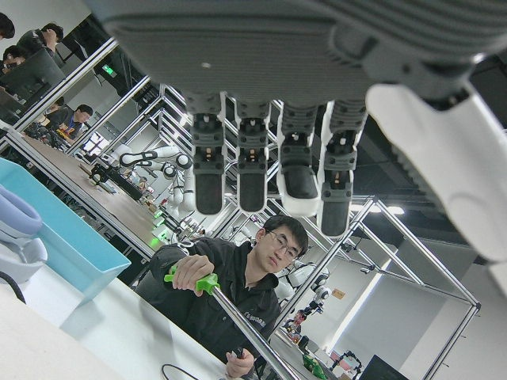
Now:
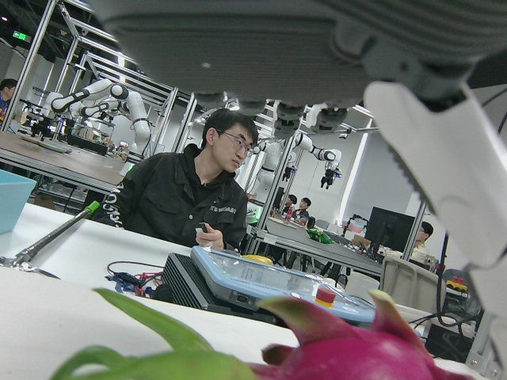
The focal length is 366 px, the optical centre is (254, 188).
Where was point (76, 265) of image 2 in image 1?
[140, 361]
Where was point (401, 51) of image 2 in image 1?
on the gripper
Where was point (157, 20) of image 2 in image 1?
on the gripper
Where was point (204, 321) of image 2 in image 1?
out of view
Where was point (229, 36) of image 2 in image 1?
on the gripper
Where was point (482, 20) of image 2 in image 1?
on the gripper
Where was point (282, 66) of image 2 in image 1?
on the gripper
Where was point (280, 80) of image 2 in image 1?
on the gripper
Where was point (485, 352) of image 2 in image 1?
out of view
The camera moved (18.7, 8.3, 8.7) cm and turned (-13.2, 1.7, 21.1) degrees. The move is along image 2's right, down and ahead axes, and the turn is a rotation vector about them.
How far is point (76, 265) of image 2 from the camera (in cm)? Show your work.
In image 1: (140, 361)
Lens distortion: small
With the camera's turn undone = (140, 361) rotated by (13.2, -1.7, -21.1) degrees = (189, 297)
Shift in x = 189 - 76 = 113 px
Pixels from centre = 189 - 254 = -65 px
Depth = (focal length · move right - pixels from centre · move ahead) / shift = (366 · 18.7 - (-65) · 8.7) / 113 = (6844.2 - (-565.5)) / 113 = 7409.7 / 113 = 65.6 cm
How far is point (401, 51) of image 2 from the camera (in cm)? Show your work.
In image 1: it moves with the camera, so can't triangulate
Depth ≈ 9.1 cm
